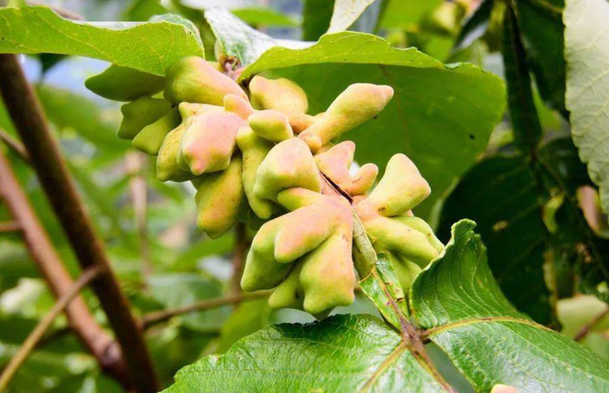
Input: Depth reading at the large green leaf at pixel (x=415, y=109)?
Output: 34.6 centimetres.
